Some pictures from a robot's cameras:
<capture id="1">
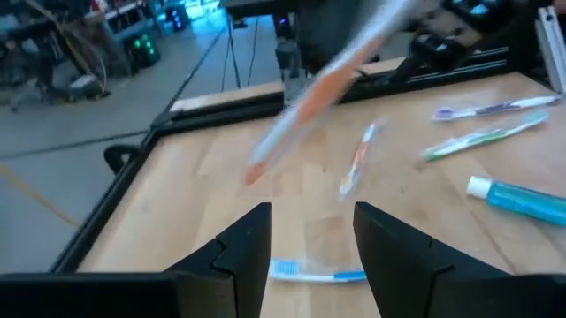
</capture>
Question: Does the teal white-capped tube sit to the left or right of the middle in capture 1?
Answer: Right.

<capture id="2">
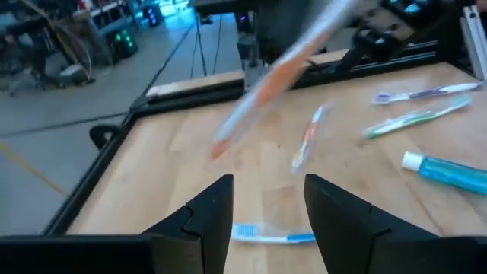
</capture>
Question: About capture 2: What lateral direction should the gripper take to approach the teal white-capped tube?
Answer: Right.

